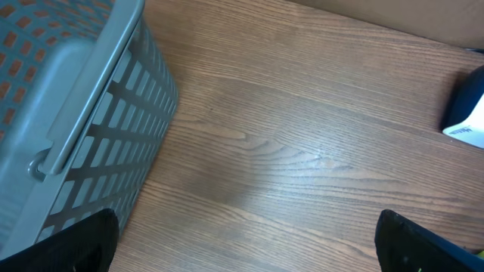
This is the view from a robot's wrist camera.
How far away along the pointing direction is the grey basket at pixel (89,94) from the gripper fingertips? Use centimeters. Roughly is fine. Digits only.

8

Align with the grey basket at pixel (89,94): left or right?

left

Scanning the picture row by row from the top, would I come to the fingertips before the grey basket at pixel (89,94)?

no

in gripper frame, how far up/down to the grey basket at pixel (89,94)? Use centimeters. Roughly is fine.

3 up

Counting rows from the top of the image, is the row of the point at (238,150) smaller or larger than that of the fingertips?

smaller

